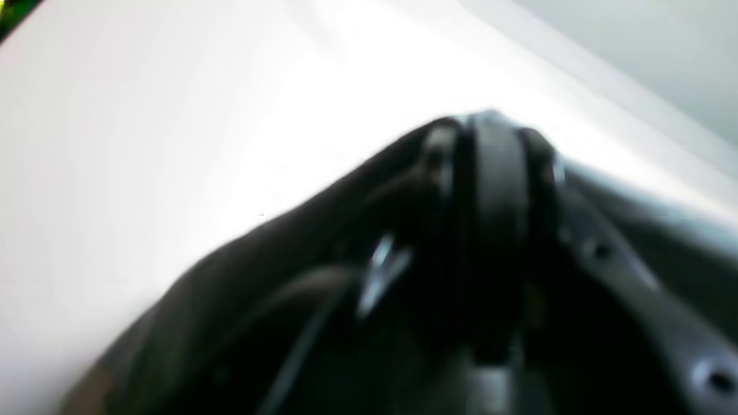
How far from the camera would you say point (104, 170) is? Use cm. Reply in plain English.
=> The distance from the camera to point (104, 170) is 38.5 cm.
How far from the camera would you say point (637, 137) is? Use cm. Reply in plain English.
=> The distance from the camera to point (637, 137) is 63.2 cm.
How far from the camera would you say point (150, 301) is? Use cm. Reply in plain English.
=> The distance from the camera to point (150, 301) is 35.7 cm.
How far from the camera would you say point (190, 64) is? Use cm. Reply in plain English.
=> The distance from the camera to point (190, 64) is 44.7 cm.
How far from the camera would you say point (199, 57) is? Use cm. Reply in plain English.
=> The distance from the camera to point (199, 57) is 45.4 cm.
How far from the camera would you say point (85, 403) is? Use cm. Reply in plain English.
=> The distance from the camera to point (85, 403) is 32.2 cm.
